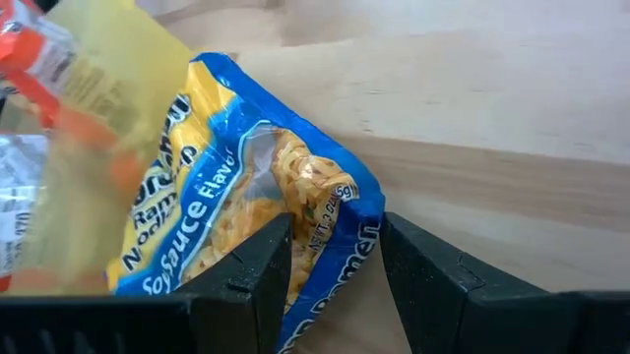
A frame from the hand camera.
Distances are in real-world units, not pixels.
What's the length of the vector from point 415,156 to point 462,122? 0.019 m
Is point 462,122 at a shallower depth than point 279,231? no
Are the camera and point 522,117 separated by more than 0.18 m? no
Who is nearer to the camera, point 193,244 or point 585,122? point 585,122
